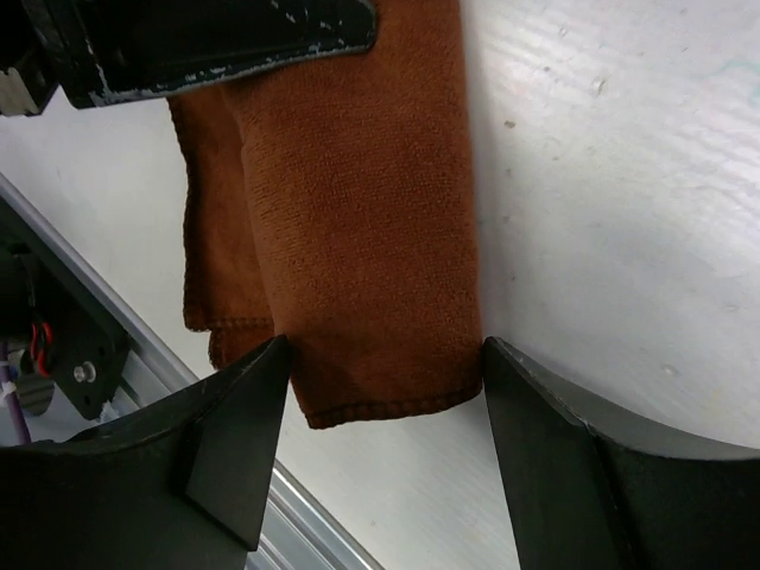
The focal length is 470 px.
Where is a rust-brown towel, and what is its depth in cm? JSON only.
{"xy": [330, 225], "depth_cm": 14.6}
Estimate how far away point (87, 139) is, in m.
0.277
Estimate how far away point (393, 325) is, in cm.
14.6
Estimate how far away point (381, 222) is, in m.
0.145
